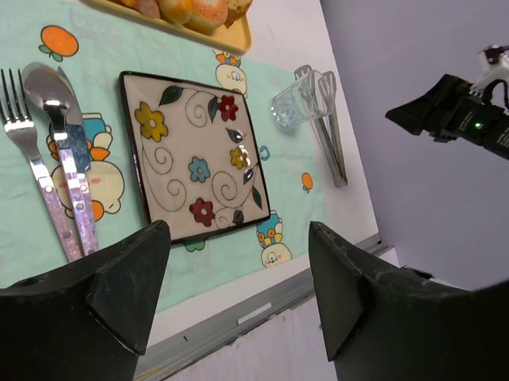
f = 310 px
How far to go forward till I'm level with the spoon near (46, 90)?
[A] 38.7 cm [B] 27.1 cm [C] 13.2 cm [D] 18.9 cm
D
How far left or right of the fingertips is the fork near (18, 123)?
[A] 20.9 cm left [B] 20.9 cm right
A
how much distance between gripper fingers and the bread near (209, 13)
[A] 15.9 cm [B] 25.8 cm [C] 41.9 cm
C
Estimate depth: the fork near (18, 123).
[A] 260.6 cm [B] 124.9 cm [C] 59.8 cm [D] 28.7 cm
D
Tell me which way, left or right, the TCP should go for the spoon near (46, 90).
[A] left [B] right
A
